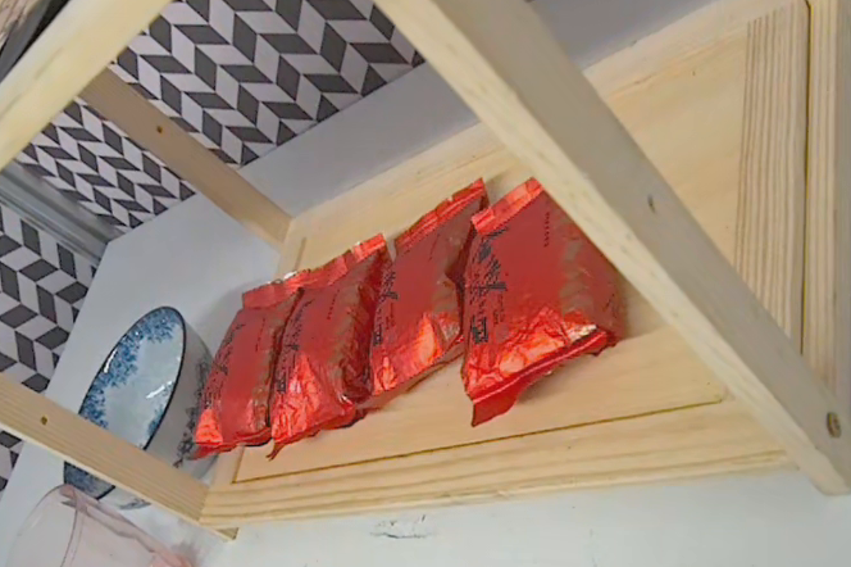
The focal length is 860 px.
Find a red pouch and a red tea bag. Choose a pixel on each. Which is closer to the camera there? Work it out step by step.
Red pouch: at (547, 312), depth ≈ 28.4 cm
Red tea bag: at (231, 425), depth ≈ 41.1 cm
Depths: 28.4 < 41.1
Closer to the camera: red pouch
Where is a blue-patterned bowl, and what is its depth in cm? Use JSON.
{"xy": [145, 393], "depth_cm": 50.5}
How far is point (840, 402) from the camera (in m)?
0.229
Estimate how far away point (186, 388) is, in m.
0.493
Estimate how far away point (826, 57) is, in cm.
27.6
